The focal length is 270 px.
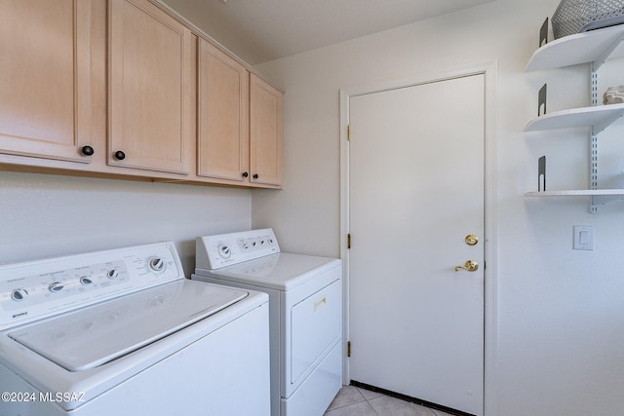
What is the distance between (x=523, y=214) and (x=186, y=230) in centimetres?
205

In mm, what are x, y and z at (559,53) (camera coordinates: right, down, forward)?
(1188, -745, 1277)

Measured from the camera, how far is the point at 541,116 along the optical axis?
127cm

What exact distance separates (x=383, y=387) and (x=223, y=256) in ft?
4.68

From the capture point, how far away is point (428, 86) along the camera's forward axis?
67.4 inches

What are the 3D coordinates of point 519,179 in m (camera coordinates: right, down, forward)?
(1.18, -0.16, 1.51)

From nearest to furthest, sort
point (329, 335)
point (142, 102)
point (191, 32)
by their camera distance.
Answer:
point (142, 102) → point (191, 32) → point (329, 335)

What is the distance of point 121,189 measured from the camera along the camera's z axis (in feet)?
4.61

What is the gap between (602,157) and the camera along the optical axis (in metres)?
1.35

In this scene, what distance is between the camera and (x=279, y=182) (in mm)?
2127

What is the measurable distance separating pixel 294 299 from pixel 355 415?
963 millimetres

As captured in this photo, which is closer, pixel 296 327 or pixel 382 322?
pixel 296 327

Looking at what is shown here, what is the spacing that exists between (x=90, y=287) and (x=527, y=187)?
218 cm

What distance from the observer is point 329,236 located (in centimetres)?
203

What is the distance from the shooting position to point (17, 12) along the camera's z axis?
823mm

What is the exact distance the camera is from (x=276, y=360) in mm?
1306

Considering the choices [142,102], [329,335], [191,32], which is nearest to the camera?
[142,102]

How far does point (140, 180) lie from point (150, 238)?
1.09ft

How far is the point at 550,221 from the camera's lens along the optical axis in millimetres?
1454

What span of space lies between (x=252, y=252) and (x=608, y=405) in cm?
212

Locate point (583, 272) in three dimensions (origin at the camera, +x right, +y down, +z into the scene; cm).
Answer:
(143, 34, 140)

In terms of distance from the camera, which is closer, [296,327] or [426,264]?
[296,327]

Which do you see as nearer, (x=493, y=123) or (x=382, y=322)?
(x=493, y=123)
